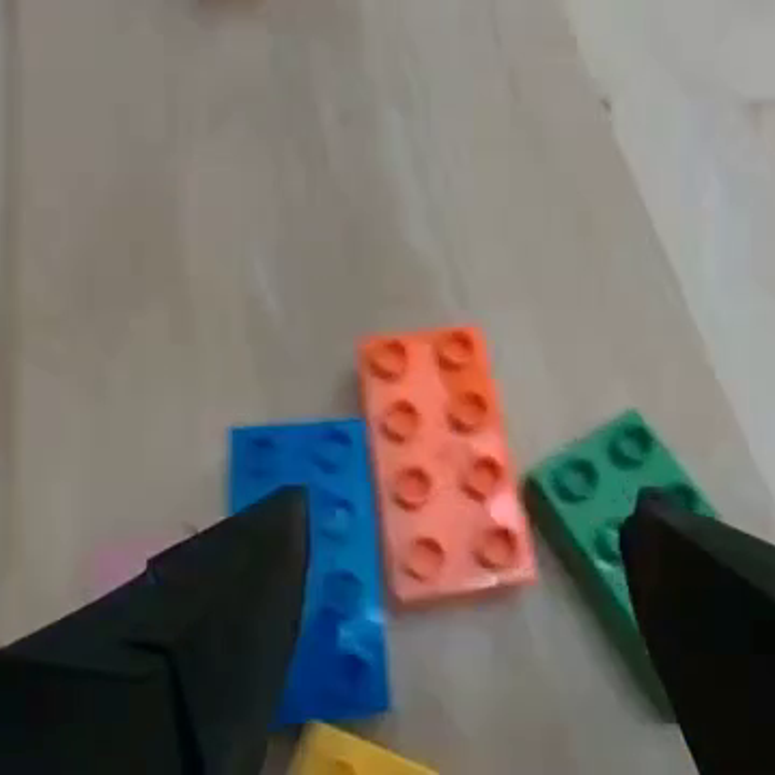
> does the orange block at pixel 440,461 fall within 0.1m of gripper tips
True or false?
true
